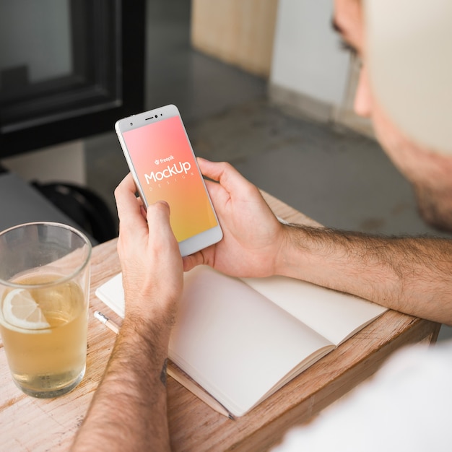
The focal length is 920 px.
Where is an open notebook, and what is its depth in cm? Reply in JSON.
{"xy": [252, 331], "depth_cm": 82.3}
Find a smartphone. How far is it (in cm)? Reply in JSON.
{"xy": [170, 174], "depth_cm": 90.2}
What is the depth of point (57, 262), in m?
0.80
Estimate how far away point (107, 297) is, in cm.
87.3
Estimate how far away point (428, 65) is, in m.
0.50
